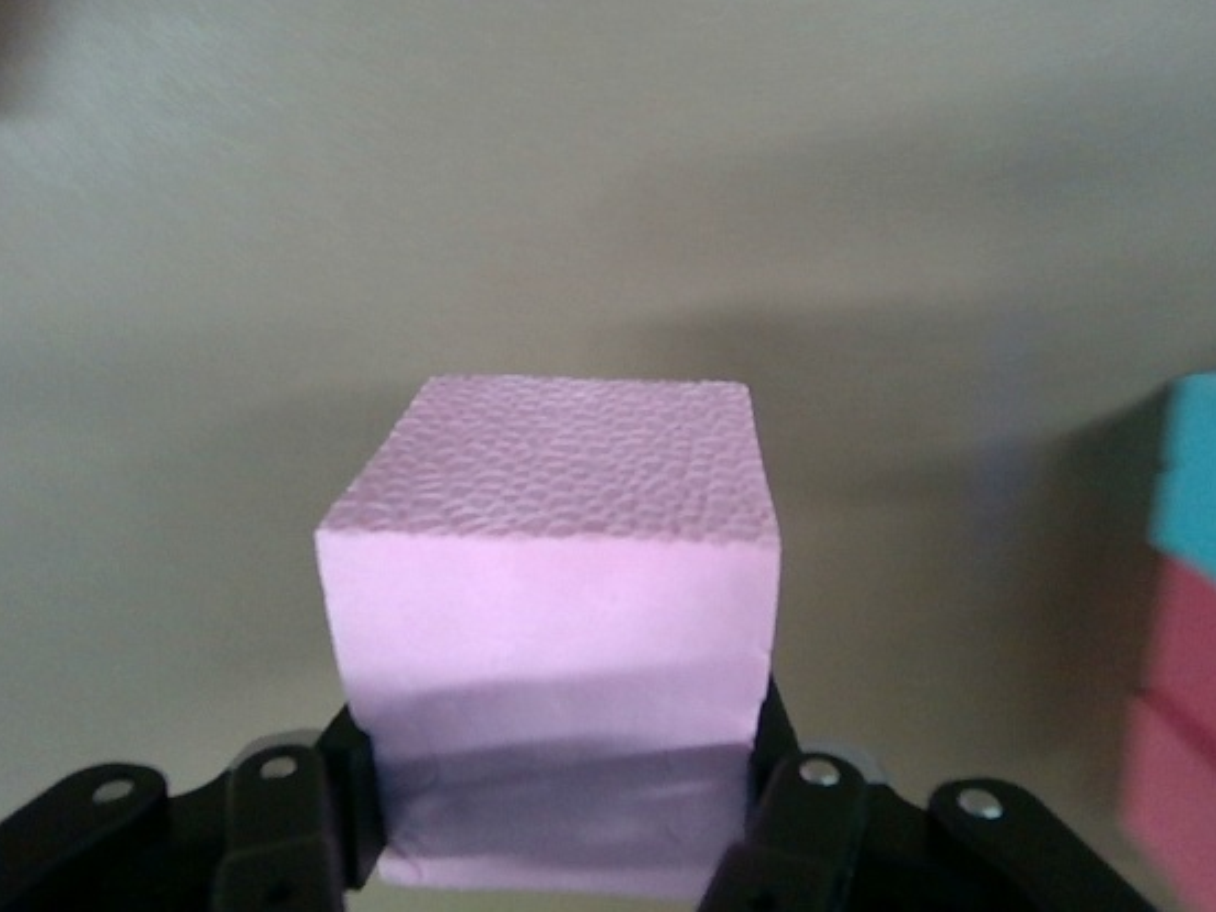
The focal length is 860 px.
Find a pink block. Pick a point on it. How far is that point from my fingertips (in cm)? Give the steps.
Where the fingertips would meet: at (574, 715), depth ≈ 16.4 cm
Pink block: at (549, 558), depth ≈ 10.9 cm
Forward = object depth − fingertip depth = 10.9 − 16.4 = -5.5 cm
Right of the fingertips ≈ 0.0 cm
Down from the fingertips ≈ -4.1 cm
Distance = √(forward² + right² + down²) = √((-5.5)² + 0.0² + (-4.1)²) = 6.9 cm
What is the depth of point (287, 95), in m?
0.24
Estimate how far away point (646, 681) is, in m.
0.12
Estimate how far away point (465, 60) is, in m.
0.24
